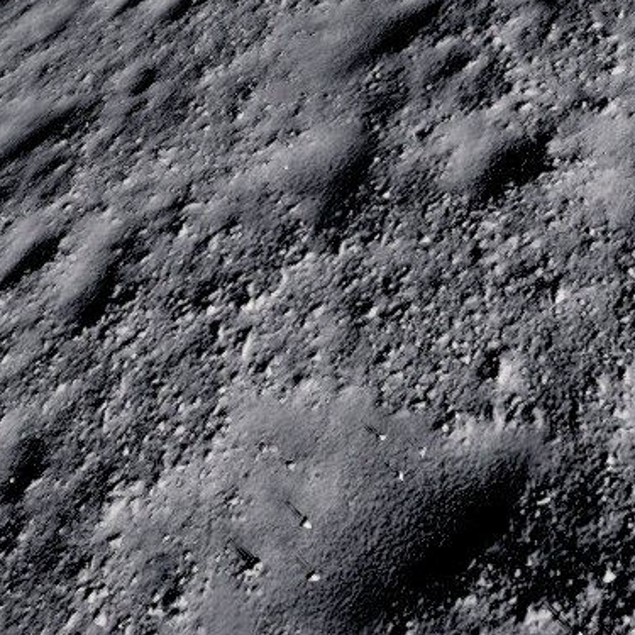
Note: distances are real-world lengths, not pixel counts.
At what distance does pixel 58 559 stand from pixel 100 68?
5360 mm

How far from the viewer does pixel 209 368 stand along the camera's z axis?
369 cm

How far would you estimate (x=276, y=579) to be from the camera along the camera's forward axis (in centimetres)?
296

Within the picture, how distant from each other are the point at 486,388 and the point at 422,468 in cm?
56

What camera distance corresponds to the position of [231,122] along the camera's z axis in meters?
4.86

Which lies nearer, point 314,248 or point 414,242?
point 414,242

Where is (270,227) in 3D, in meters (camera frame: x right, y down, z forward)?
(-0.37, -0.71, 4.11)

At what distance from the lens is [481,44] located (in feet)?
14.2

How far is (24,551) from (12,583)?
176mm

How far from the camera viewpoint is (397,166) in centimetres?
401

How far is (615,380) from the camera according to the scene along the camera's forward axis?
291cm

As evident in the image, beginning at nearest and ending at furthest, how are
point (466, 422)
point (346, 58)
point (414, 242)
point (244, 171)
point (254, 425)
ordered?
point (466, 422) < point (254, 425) < point (414, 242) < point (244, 171) < point (346, 58)

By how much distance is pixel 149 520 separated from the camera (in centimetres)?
332

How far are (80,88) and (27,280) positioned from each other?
275cm

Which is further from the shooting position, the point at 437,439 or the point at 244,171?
the point at 244,171

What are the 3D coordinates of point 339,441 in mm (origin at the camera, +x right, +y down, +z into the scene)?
(115, 687, 3195)

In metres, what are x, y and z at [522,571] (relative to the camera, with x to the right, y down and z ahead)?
(0.93, 1.14, 2.67)

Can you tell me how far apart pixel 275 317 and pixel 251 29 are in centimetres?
359

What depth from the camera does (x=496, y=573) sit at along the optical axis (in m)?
2.69

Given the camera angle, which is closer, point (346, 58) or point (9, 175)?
point (346, 58)

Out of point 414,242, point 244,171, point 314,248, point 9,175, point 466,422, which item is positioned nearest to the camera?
point 466,422

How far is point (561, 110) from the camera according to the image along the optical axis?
12.4ft

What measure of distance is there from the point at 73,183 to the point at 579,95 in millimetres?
4529
